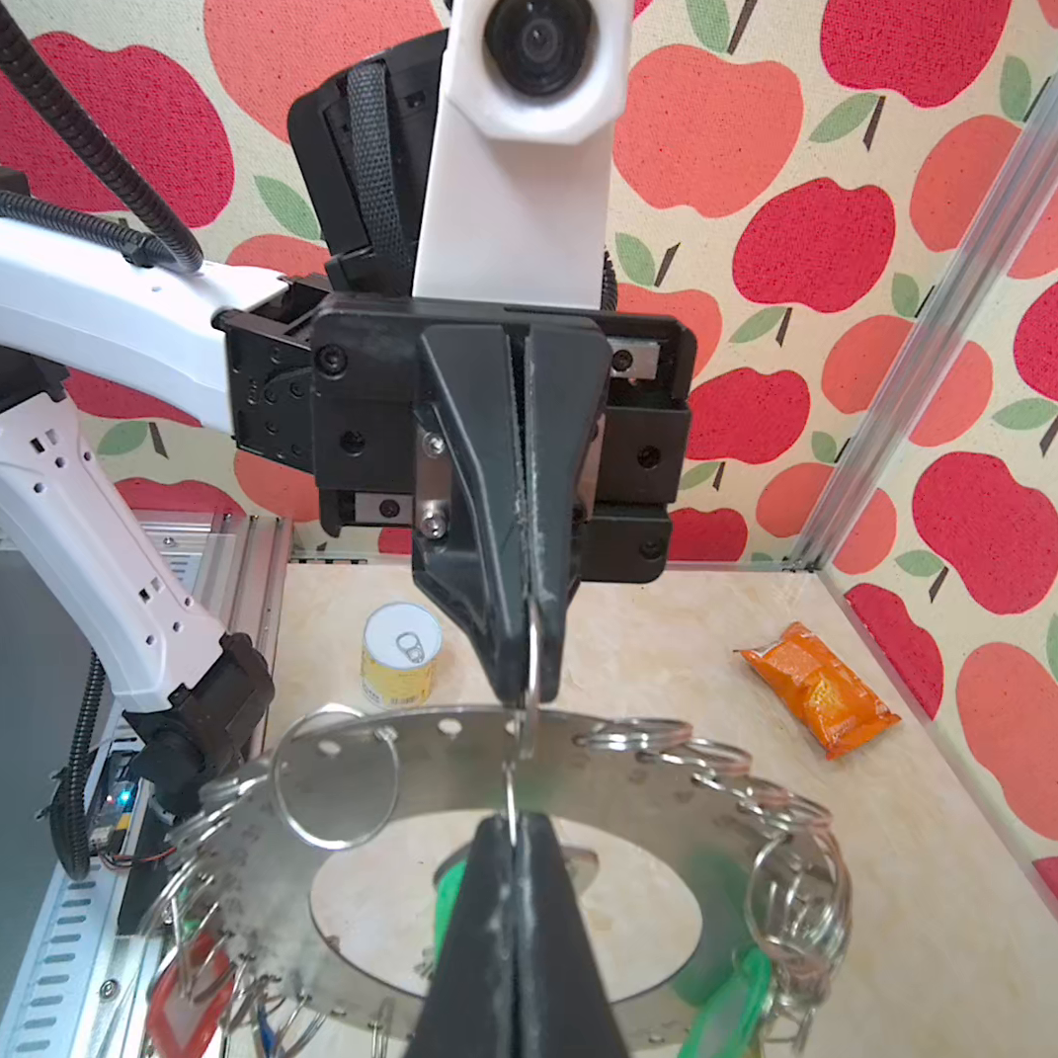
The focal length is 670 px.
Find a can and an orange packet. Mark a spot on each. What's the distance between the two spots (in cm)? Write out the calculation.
Can: pixel (398, 633), depth ≈ 63.1 cm
Orange packet: pixel (813, 683), depth ≈ 70.2 cm
Gap across the image ≈ 43.0 cm
Depth gap = 70.2 - 63.1 = 7.1 cm
Total distance = sqrt(gap across the image^2 + depth gap^2) = sqrt(43.0^2 + 7.1^2) = 43.6 cm
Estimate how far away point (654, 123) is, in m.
0.611
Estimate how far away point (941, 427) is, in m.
0.792
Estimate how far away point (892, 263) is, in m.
0.740
